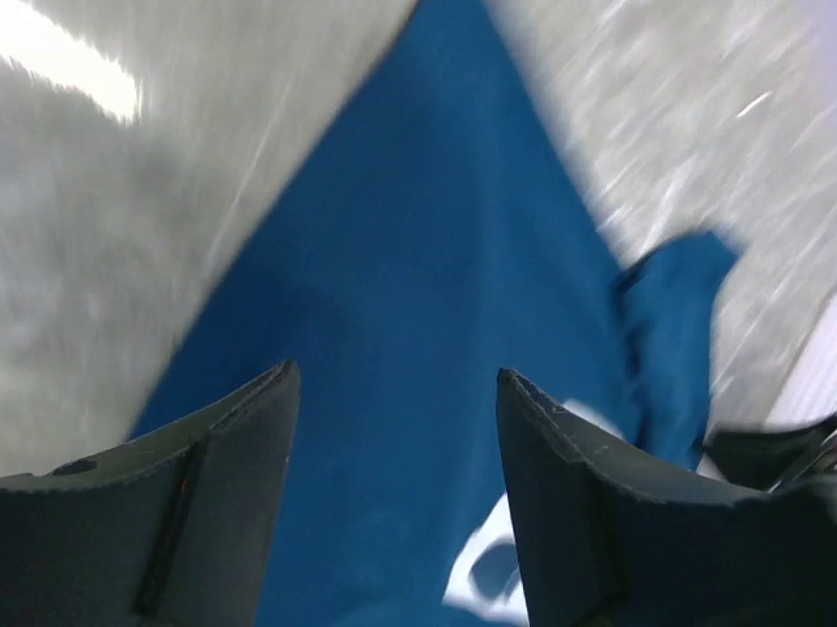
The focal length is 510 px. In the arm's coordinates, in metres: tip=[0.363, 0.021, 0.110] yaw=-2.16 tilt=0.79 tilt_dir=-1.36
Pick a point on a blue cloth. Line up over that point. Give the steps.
Blue cloth: pixel (432, 255)
Going straight down, the gripper lands at: (274, 292)
Offset right in the picture ≈ 0.084 m
Offset up in the picture ≈ 0.007 m
Picture right, in the arm's axes = (cos(yaw), sin(yaw)) = (cos(-2.16), sin(-2.16)) = (-0.556, -0.831)
Picture up, in the arm's axes = (-sin(yaw), cos(yaw)) = (0.831, -0.556)
Move = offset right × picture right + offset up × picture up = 0.084 × (-0.556, -0.831) + 0.007 × (0.831, -0.556) = (-0.041, -0.074) m
Goal = tip + move = (0.363, 0.021) + (-0.041, -0.074) = (0.322, -0.053) m
Distance to move = √((-0.041)² + (-0.074)²) = 0.085 m
Lined up before the move (within 0.02 m)? 0.085 ≥ 0.02, so no
